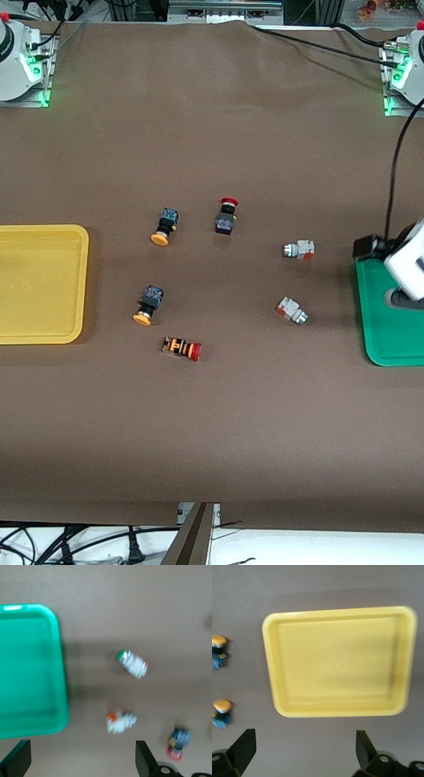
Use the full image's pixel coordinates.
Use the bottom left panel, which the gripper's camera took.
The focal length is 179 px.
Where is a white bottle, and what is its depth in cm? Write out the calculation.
Position in the image: (120, 722)
Endpoints: (106, 723), (136, 720)
Apparent span = √((136 - 106)² + (723 - 720)²) = 30 px
Real span ≈ 7.3 cm
Depth = focal length × real span / apparent span = 179 × 7.3 / 30 = 43.6 cm
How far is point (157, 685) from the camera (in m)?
0.418
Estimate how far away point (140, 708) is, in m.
0.432
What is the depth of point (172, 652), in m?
0.395
